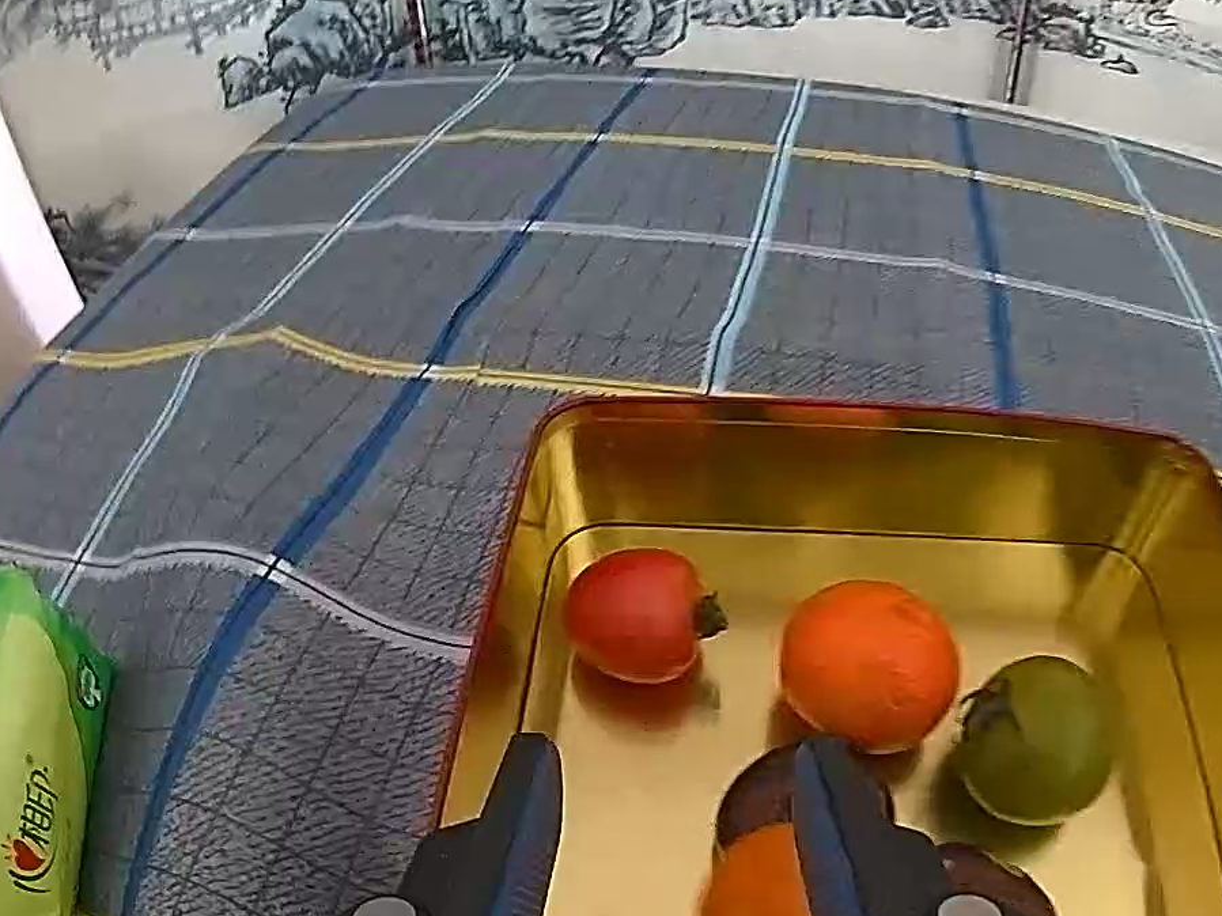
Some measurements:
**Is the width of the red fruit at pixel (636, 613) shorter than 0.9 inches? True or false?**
false

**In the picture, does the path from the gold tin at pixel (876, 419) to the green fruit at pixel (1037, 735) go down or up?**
down

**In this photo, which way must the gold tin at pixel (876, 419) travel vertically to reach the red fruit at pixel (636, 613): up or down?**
down

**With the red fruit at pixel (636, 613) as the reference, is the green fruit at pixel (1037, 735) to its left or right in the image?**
right

